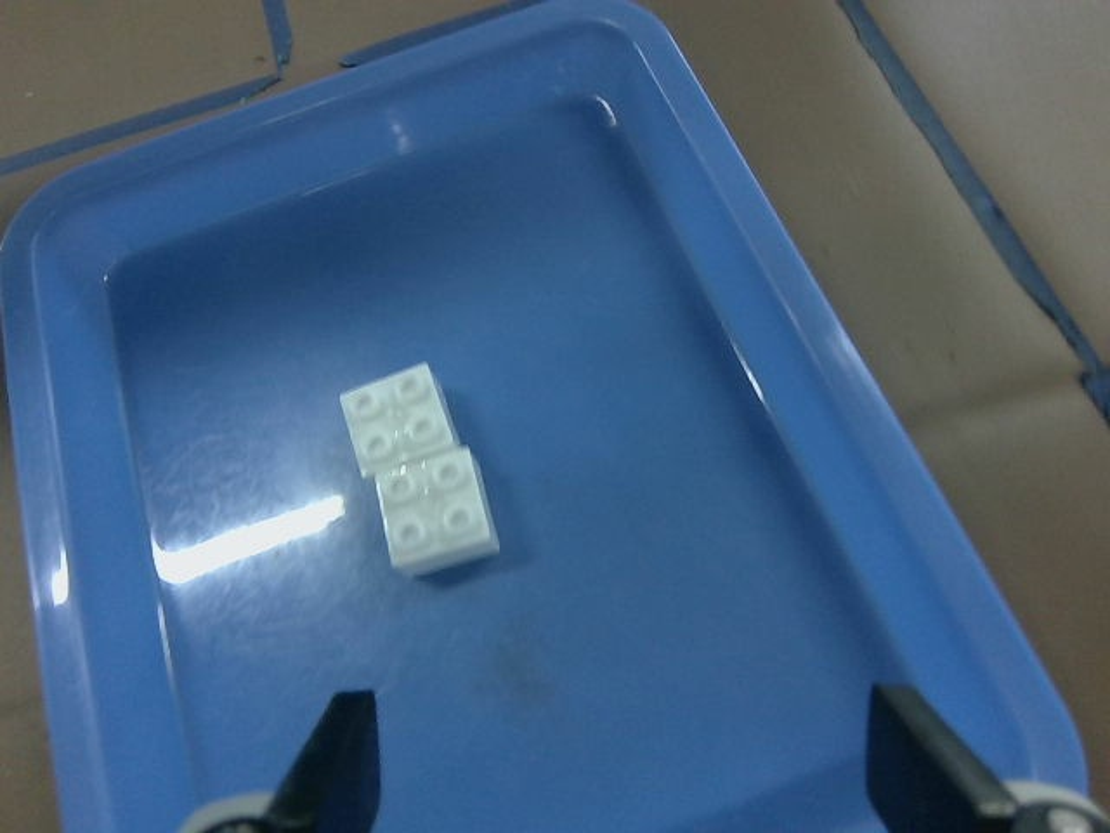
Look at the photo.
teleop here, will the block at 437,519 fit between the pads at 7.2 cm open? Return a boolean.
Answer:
True
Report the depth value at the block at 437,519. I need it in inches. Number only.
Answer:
10.0
